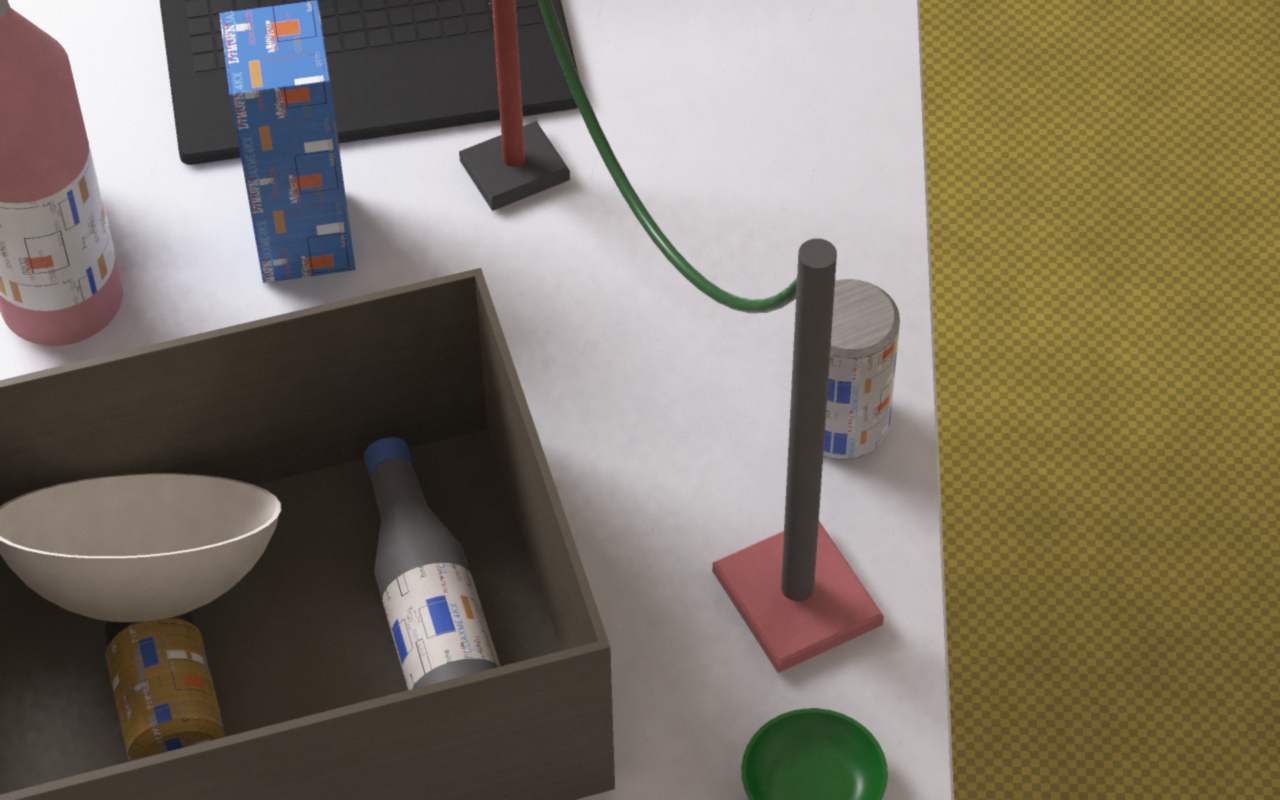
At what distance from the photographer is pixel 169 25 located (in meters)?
2.29

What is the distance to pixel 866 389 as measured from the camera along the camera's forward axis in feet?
6.53

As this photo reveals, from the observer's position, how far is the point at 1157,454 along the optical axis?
2.89m

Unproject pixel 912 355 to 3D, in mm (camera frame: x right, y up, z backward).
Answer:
(191, 31, -2108)

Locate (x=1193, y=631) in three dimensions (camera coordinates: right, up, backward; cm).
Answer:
(50.9, -21.3, -276.7)

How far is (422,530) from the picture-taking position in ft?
6.38

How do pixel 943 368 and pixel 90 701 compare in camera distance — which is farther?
pixel 943 368

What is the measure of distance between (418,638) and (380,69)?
0.54 metres

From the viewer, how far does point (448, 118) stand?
2230 mm

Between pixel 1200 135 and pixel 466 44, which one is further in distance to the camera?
pixel 1200 135

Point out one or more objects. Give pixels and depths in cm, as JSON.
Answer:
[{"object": "bowl", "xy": [137, 530], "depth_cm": 197.6}, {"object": "bottle", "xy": [424, 578], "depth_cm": 192.1}]

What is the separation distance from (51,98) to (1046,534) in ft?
3.99

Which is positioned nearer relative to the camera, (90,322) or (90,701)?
(90,701)

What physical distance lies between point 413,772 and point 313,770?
0.07 m

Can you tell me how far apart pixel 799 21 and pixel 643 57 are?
125 millimetres

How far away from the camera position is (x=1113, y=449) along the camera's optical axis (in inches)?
113.82

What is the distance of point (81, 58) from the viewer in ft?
7.49

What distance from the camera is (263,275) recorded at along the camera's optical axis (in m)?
2.14
